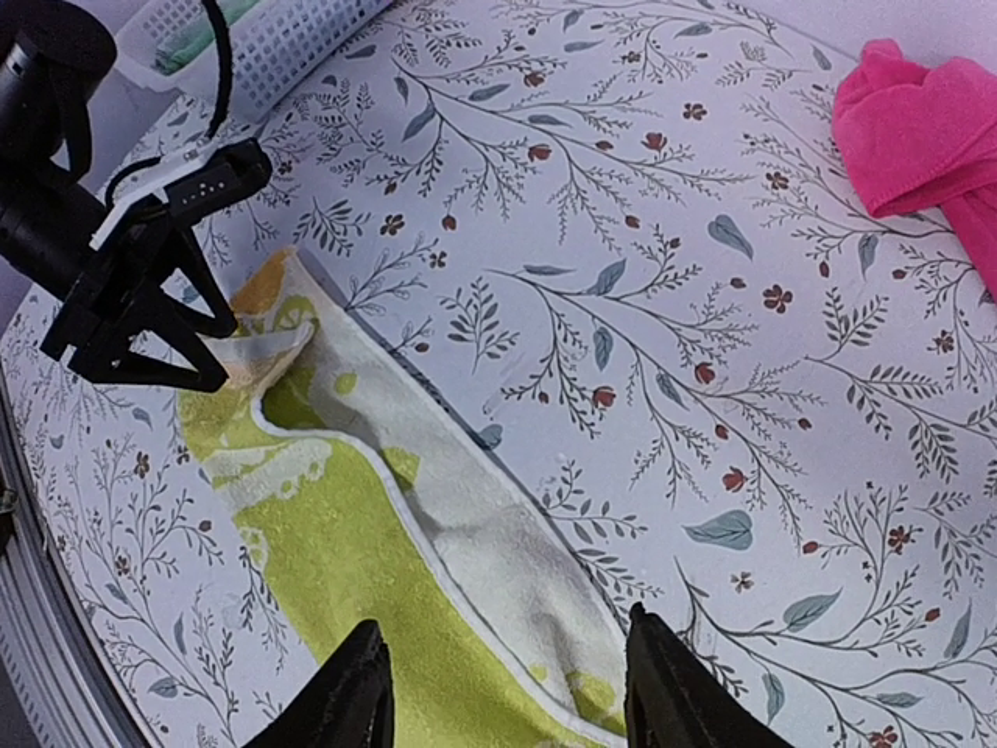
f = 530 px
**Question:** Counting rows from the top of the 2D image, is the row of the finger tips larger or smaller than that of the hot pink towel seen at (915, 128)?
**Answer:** larger

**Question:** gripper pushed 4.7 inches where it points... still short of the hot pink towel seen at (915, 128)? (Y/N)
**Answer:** Y

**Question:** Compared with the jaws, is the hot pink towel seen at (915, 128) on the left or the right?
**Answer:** right

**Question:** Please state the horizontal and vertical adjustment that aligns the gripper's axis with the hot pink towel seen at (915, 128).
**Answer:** right 8.8 inches; up 4.6 inches

